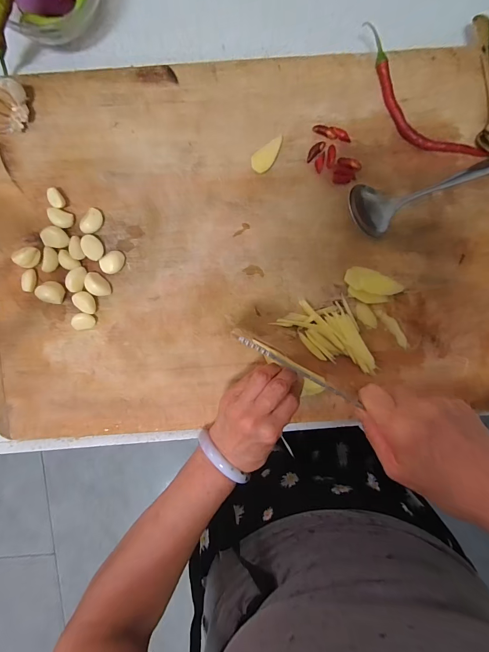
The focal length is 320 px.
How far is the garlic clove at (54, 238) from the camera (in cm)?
34.8
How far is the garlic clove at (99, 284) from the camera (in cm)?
35.5
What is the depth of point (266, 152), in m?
0.343
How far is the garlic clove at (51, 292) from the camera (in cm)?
35.5
